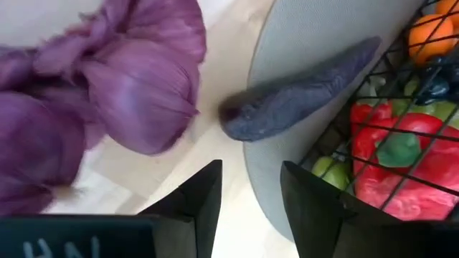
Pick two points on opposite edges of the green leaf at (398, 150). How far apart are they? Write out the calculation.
True size ≈ 2.6 cm
Edge pixels: (398, 132), (398, 167)
Apparent size = 167 - 132 = 35 px
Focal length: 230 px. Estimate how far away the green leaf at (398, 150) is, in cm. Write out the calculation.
Depth = focal length · true size / apparent size = 230 · 2.6 / 35 = 17.1 cm
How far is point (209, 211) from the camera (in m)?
0.07
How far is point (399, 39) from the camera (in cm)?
22.4
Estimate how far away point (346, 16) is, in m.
0.19
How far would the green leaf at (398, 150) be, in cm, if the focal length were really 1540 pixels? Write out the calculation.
Depth = focal length · true size / apparent size = 1540 · 2.6 / 35 = 114.4 cm
